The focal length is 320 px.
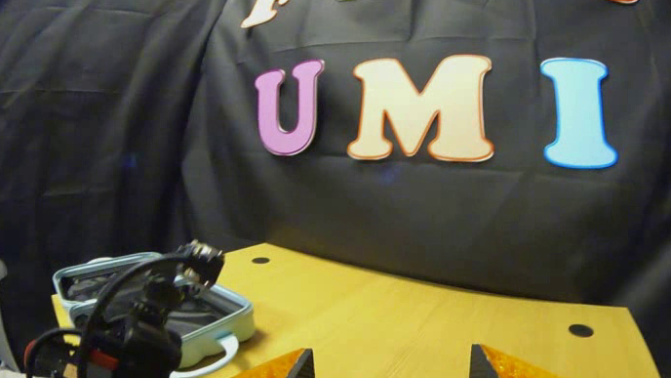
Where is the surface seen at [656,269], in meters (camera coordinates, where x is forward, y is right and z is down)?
(0.427, 0.766, 0.206)

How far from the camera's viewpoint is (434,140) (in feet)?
2.350

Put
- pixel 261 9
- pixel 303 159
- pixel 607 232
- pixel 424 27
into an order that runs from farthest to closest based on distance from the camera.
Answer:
pixel 261 9, pixel 303 159, pixel 424 27, pixel 607 232

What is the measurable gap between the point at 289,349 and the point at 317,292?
0.747 feet

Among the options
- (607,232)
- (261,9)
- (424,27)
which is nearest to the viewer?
(607,232)

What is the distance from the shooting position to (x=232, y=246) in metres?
1.124

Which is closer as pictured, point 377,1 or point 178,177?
point 377,1

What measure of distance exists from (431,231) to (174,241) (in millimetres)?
985

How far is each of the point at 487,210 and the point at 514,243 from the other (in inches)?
4.36

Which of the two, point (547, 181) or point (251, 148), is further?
point (251, 148)

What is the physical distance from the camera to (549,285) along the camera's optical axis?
1.895 feet

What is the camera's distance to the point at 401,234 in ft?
2.534

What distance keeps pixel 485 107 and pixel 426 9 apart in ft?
1.280

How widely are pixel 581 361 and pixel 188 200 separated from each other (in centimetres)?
133.9

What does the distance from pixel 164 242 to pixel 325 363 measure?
3.100ft

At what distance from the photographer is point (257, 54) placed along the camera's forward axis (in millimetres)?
1034

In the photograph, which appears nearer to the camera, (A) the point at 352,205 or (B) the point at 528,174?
(B) the point at 528,174

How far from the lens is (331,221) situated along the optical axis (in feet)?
2.892

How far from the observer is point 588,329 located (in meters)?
0.410

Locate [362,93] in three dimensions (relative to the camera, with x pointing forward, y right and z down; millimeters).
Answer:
(811, 64, -294)

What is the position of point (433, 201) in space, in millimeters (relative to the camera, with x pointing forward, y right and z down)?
(724, 234, 33)

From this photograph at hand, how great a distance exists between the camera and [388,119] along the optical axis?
30.51 inches

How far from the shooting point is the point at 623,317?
409 mm
